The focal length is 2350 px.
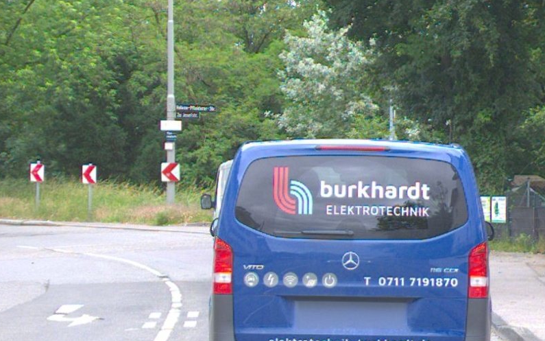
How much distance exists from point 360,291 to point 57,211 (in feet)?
176

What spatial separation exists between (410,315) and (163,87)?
57.4m

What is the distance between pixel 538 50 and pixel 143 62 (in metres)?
29.2

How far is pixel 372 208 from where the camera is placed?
17.0m

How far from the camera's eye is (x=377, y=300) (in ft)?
47.9

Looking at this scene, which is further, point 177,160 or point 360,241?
point 177,160

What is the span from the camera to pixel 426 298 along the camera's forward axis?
14.6 m

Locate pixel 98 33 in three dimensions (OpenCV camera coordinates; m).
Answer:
(-5.42, -4.26, 73.85)

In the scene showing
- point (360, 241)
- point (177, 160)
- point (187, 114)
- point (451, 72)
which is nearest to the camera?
point (360, 241)

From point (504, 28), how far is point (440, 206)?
93.7 ft

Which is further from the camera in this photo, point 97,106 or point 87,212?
point 97,106

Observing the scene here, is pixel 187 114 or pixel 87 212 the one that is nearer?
pixel 87 212

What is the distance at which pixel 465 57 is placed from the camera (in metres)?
48.5

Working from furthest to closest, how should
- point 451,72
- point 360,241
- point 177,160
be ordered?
point 177,160
point 451,72
point 360,241

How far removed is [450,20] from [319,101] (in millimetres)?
25283

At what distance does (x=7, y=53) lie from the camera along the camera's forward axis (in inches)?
2868

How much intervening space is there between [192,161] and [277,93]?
10.9m

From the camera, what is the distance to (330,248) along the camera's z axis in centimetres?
1458

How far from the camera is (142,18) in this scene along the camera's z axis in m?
77.1

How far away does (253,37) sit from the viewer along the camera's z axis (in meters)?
72.4

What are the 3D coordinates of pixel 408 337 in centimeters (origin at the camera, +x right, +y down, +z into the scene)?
(84, 103, 1461)

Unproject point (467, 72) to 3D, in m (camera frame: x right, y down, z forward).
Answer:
(3.89, -1.95, 46.95)

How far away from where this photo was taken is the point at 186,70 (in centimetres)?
7136
